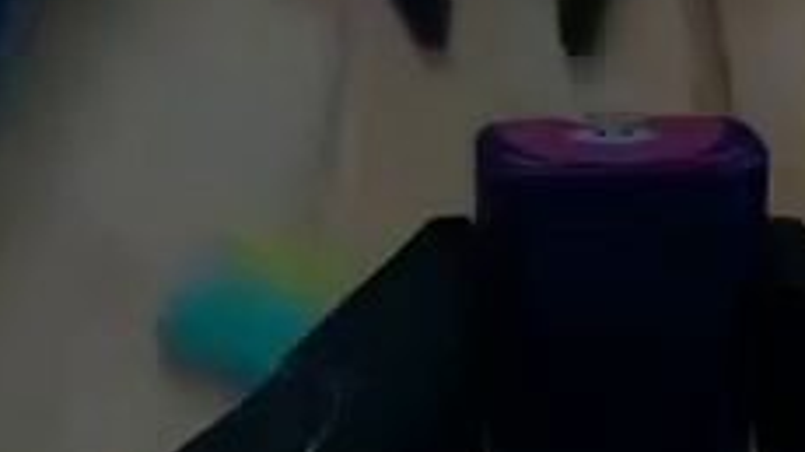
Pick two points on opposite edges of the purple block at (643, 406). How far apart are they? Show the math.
Real span ≈ 2.1 cm
Edges: (488, 406), (750, 406)
Span in pixels = 750 - 488 = 262 px
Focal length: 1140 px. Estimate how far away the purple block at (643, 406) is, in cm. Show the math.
Distance = focal length × real span / span in pixels = 1140 × 2.1 / 262 = 9.1 cm
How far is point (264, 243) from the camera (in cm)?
35.4
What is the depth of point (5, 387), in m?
0.32
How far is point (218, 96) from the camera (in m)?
0.43
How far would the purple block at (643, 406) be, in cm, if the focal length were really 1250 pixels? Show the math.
Distance = focal length × real span / span in pixels = 1250 × 2.1 / 262 = 10.0 cm
